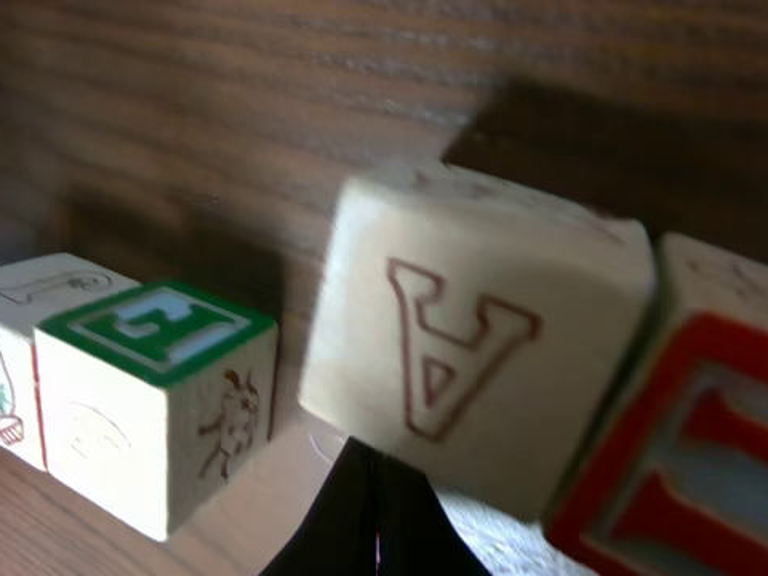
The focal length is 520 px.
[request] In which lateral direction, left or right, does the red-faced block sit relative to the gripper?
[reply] Going by the photo, right.
